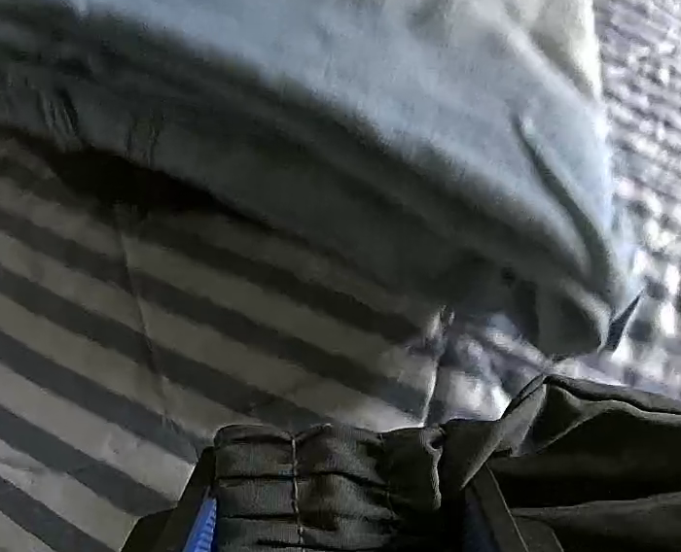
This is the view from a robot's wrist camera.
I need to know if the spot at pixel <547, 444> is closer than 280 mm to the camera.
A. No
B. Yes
B
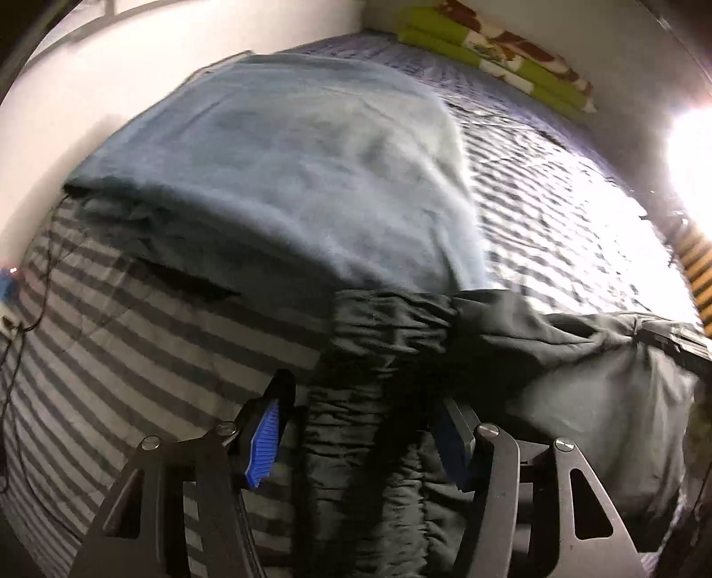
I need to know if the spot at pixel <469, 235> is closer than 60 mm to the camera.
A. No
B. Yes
A
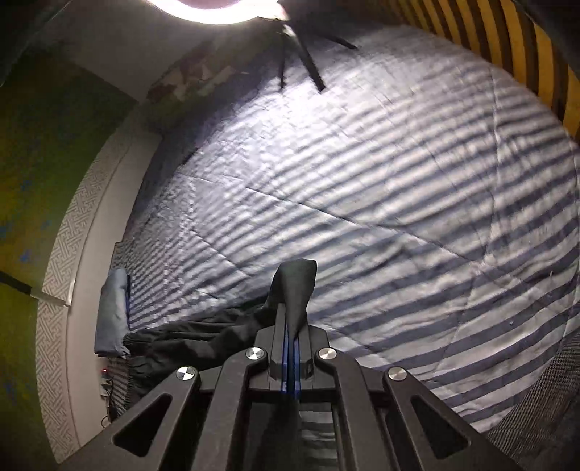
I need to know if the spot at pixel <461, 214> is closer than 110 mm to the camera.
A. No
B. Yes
A
